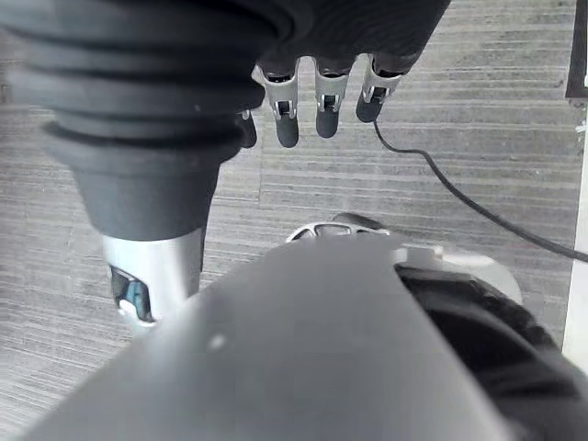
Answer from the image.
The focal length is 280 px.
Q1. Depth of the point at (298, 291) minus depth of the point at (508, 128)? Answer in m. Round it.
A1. -0.48

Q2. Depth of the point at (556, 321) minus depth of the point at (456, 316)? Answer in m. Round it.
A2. 0.46

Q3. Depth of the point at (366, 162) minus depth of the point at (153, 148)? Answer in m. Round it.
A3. 0.57

